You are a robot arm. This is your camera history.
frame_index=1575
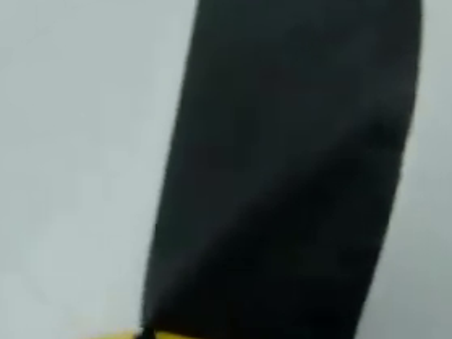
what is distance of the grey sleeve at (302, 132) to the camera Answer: Depth: 5.8 in.
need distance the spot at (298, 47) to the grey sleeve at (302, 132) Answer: I'd say 1.7 in.
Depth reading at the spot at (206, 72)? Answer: I'd say 6.0 in.
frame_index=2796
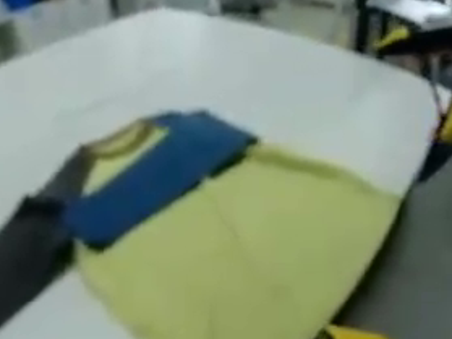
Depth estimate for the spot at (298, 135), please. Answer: The spot at (298, 135) sits about 22.5 in away.
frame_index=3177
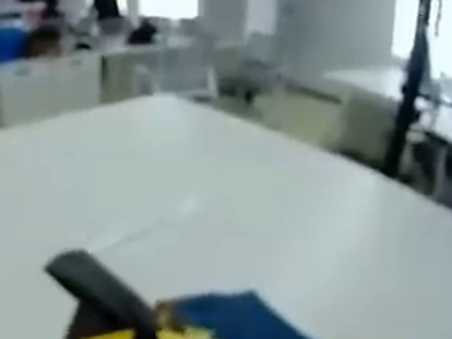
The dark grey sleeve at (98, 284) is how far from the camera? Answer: Maybe 4.7 in.
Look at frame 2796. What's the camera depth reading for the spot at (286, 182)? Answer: It's 18.7 in away.
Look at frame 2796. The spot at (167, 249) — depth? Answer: Around 14.9 in.
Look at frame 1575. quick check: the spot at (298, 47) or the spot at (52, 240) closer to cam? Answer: I'd say the spot at (52, 240).
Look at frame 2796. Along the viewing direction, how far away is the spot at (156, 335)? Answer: That's 11.6 in.
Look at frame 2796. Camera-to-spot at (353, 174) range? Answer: Around 18.9 in.
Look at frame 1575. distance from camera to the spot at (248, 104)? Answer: Looks like 6.0 in.
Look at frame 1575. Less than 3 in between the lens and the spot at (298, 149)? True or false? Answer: false
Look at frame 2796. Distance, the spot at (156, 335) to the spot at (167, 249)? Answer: They're about 4.3 in apart.
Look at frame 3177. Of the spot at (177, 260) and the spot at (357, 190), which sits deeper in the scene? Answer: The spot at (357, 190), it's more distant.
